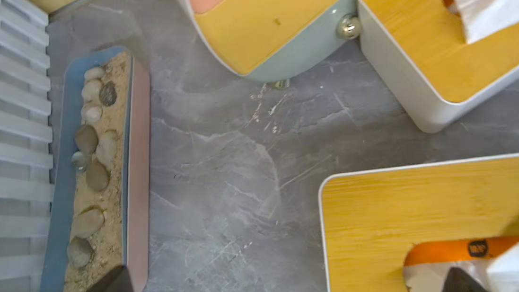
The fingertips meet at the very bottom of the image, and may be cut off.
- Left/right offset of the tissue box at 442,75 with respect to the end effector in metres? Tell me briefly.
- Just about 0.119 metres right.
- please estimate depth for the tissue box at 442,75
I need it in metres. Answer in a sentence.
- I'd estimate 0.235 metres.
